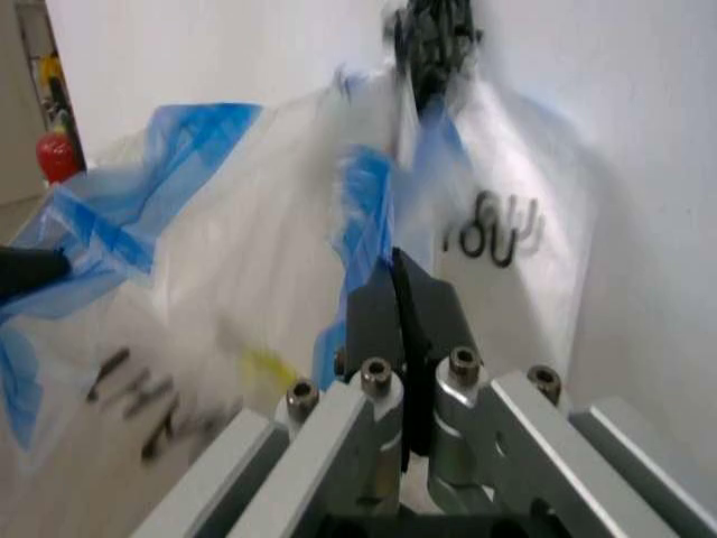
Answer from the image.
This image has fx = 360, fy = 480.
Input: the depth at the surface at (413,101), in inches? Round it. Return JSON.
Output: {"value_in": 14}
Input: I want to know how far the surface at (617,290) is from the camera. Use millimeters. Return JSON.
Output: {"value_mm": 360}
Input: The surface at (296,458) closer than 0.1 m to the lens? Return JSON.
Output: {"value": true}
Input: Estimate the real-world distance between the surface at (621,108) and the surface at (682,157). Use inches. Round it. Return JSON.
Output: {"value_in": 2}
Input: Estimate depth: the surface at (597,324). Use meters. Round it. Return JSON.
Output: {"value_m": 0.38}
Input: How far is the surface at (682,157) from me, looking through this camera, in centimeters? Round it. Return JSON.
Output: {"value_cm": 31}
